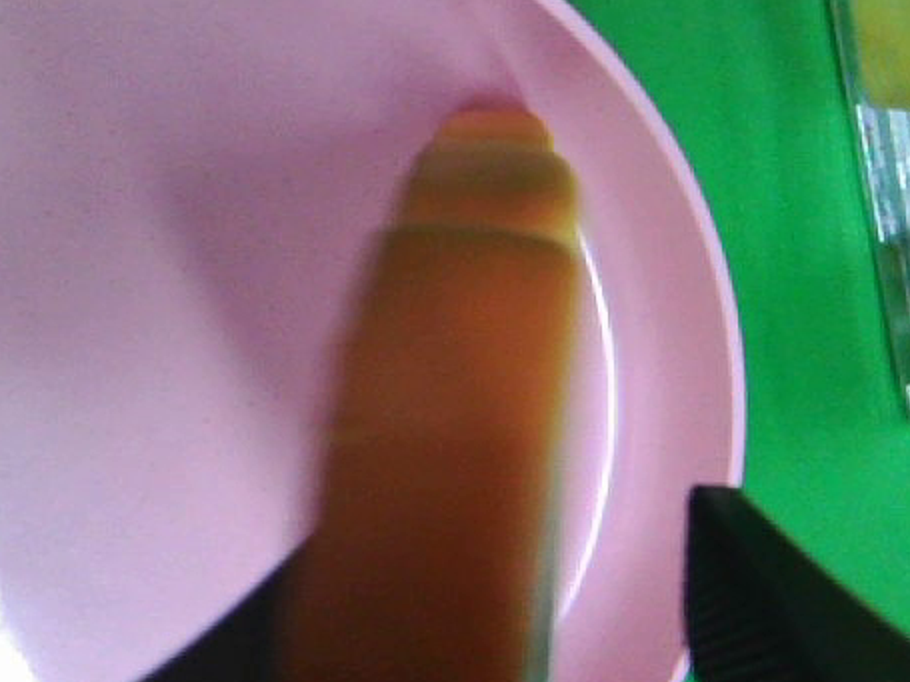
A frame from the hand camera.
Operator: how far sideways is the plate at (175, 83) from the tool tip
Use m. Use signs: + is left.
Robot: 0.058
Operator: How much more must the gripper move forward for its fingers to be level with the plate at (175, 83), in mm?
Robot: 63
